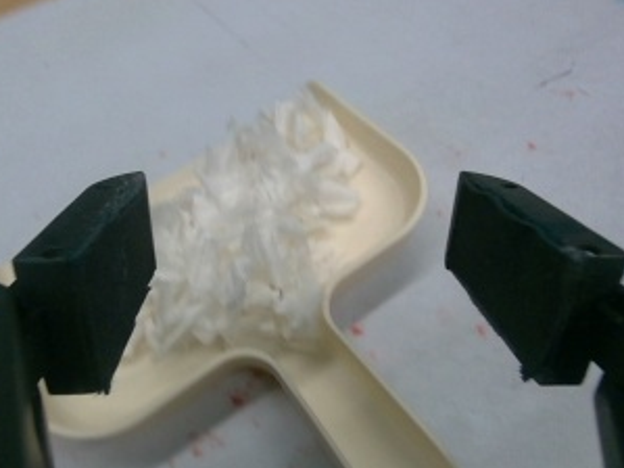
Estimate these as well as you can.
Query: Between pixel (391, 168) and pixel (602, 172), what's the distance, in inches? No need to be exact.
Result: 4 inches.
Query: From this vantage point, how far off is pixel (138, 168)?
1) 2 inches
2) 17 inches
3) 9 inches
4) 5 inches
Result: 3
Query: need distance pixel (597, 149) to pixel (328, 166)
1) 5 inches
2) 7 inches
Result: 1
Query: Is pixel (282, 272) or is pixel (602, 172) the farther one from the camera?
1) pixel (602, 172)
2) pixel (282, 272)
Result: 1
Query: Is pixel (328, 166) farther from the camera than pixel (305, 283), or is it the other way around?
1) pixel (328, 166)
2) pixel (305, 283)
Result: 1
